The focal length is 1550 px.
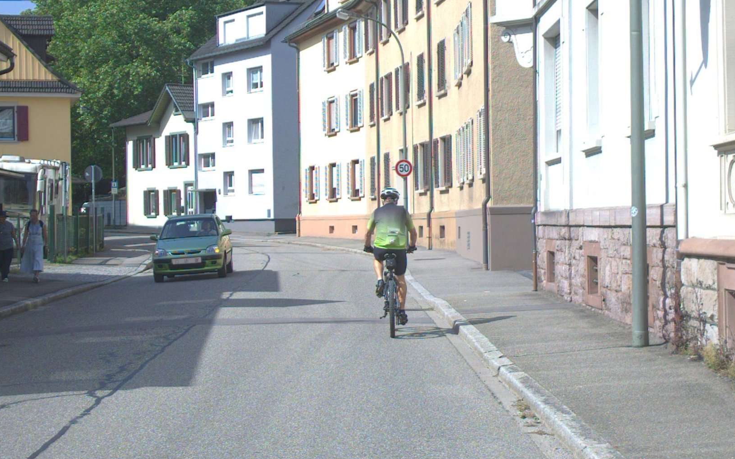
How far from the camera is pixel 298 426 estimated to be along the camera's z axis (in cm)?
1090

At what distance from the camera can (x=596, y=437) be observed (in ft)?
32.0

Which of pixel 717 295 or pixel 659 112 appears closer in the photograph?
pixel 717 295

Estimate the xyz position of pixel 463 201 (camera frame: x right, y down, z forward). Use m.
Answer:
(2.85, -0.83, 46.07)

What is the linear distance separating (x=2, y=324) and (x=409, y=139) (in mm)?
33761

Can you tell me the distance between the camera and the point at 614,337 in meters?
16.2

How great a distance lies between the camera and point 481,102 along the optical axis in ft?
133

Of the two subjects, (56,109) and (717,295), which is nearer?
(717,295)

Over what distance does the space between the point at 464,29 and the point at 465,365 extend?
102 feet

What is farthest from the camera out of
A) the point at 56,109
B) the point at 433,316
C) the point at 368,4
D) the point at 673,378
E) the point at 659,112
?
the point at 368,4

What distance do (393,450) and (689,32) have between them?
583 centimetres

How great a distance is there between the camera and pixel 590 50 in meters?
20.8

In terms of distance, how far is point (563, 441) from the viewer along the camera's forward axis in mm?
10289

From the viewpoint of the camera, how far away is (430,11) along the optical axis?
5070cm

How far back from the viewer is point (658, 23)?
652 inches

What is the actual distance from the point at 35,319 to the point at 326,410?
1236cm

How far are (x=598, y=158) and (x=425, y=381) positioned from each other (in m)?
7.28

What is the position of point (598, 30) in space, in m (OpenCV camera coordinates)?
(2.99, -2.56, 20.11)

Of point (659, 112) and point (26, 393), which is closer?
point (26, 393)

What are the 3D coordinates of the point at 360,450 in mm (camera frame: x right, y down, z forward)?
(-43, 1408, 9953)

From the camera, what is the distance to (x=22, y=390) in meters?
13.4

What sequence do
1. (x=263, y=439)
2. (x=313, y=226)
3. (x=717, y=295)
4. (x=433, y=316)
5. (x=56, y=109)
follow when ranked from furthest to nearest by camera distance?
(x=313, y=226) > (x=56, y=109) > (x=433, y=316) > (x=717, y=295) > (x=263, y=439)

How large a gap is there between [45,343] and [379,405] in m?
7.51
